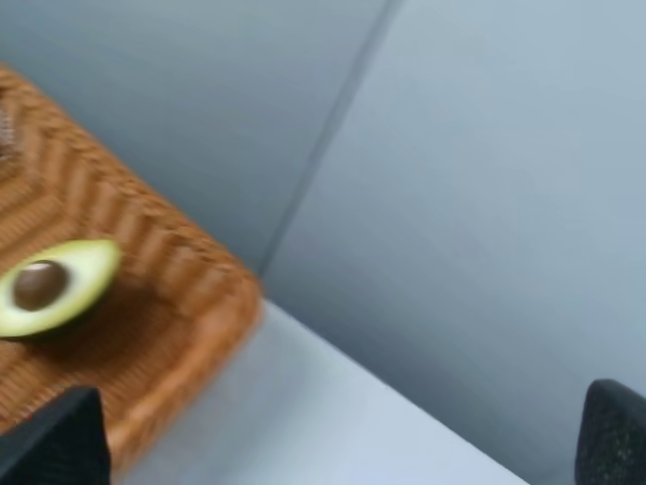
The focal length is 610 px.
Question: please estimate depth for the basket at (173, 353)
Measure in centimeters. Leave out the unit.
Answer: 46.2

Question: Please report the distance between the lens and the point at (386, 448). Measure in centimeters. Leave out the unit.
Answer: 49.6

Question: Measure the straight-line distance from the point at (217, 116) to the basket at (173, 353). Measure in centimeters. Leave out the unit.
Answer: 19.5

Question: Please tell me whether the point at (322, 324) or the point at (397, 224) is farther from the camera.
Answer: point at (322, 324)

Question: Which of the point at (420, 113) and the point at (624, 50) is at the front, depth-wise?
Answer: point at (624, 50)

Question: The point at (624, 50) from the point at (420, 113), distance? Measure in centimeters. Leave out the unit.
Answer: 12.7

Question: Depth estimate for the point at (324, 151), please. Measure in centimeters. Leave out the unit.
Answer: 47.9

